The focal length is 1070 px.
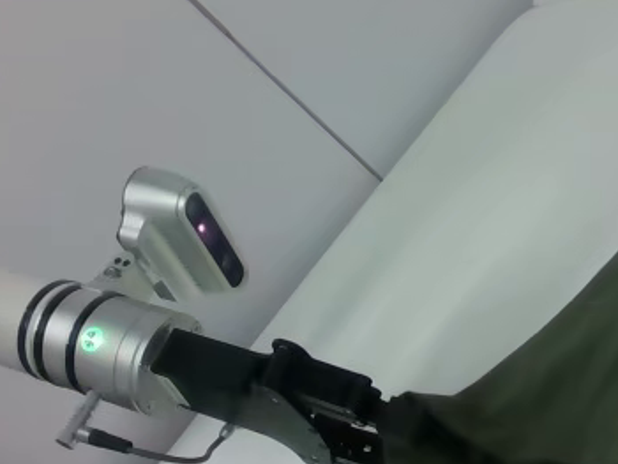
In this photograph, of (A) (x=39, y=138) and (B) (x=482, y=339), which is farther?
(A) (x=39, y=138)

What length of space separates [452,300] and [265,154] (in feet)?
1.055

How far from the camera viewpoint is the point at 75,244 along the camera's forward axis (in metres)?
0.908

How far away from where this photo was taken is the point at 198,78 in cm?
92.8

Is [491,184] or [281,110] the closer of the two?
[491,184]

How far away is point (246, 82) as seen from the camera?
0.941 metres

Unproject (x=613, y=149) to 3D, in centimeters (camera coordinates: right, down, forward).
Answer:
(18.5, -5.0, 64.7)

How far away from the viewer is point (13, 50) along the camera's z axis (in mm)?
880

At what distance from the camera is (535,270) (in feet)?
2.027

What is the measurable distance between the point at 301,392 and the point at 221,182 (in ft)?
1.480

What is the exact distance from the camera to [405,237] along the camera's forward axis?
0.821 meters

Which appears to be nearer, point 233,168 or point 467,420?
point 467,420

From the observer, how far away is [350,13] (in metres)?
0.963

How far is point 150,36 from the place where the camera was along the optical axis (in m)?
0.913

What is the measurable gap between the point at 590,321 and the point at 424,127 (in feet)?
1.686

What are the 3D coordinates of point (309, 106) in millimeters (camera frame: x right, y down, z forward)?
(1, -112, 961)

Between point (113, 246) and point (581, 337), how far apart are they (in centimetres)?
51.5

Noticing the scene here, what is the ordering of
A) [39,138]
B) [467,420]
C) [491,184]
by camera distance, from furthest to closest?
[39,138]
[491,184]
[467,420]

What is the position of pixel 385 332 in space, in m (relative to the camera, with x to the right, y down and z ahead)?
(0.053, 0.069, 0.728)

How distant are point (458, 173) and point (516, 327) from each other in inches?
9.85

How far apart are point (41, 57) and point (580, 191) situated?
0.466 meters

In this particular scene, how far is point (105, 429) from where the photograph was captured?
36.55 inches

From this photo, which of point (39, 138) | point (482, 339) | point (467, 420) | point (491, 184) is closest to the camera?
point (467, 420)
